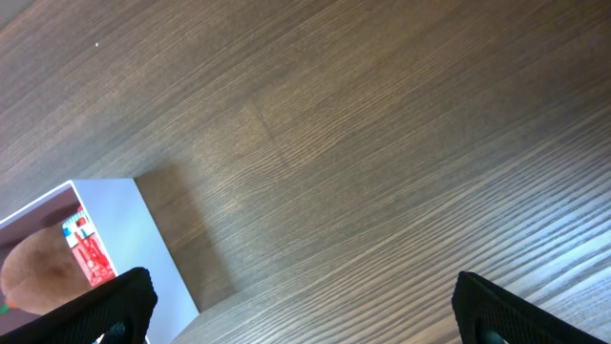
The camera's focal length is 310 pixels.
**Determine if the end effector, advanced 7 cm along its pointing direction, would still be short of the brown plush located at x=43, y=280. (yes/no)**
Yes

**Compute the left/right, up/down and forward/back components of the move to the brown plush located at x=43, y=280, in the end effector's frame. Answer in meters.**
0.272 m to the left, 0.166 m down, 0.170 m forward

